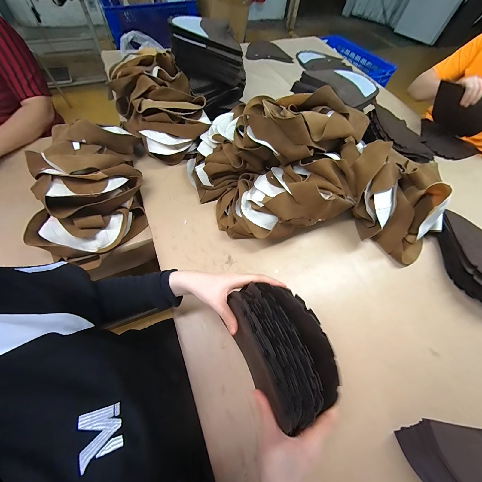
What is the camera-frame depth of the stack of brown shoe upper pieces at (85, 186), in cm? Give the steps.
Edges: (85, 120), (85, 269)
True size parallel to the image plane ≈ 38.1 cm
Size in pixels = 269 − 120 = 149 px
Focal length ≈ 210 px
Distance from the camera = focal length × true size / size in pixels = 210 × 38.1 / 149 = 53.7 cm
